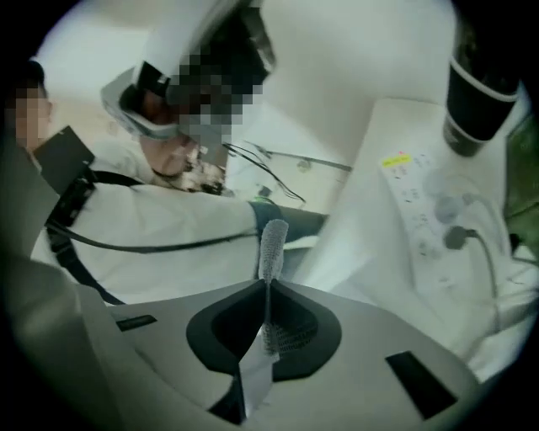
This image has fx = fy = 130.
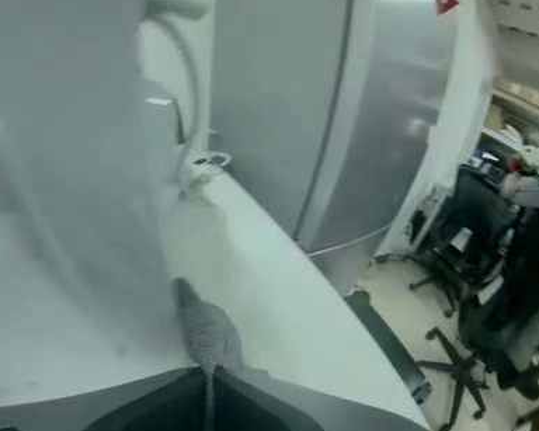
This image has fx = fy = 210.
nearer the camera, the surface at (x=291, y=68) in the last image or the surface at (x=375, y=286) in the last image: The surface at (x=291, y=68) in the last image
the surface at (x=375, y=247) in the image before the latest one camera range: 18.0 cm
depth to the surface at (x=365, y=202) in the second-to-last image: 20.0 cm
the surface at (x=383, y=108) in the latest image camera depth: 45.1 cm
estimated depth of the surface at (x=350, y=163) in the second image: 46.9 cm
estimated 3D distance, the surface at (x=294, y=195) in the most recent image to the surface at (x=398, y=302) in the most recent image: 156.1 cm
